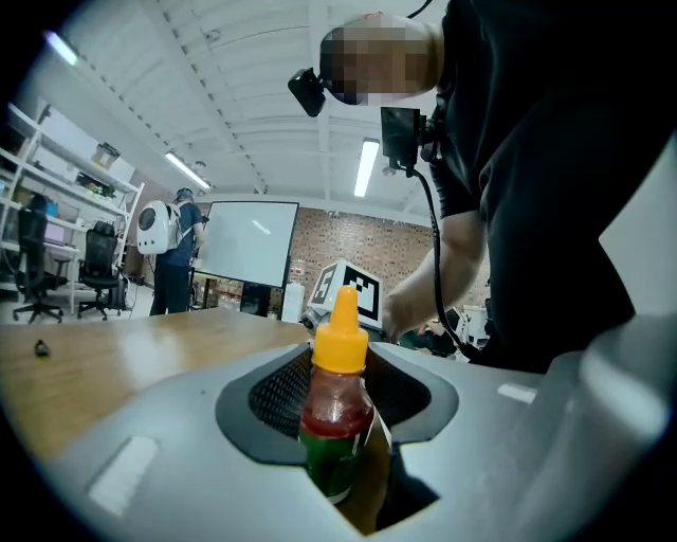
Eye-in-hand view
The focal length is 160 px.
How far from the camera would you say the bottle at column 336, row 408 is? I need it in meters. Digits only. 0.07
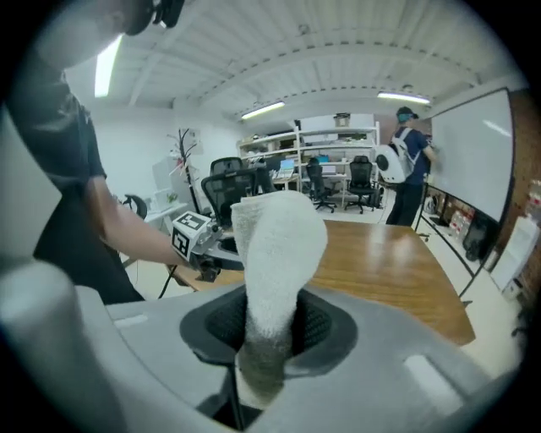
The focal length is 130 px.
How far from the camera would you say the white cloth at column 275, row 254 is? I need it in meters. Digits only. 0.07
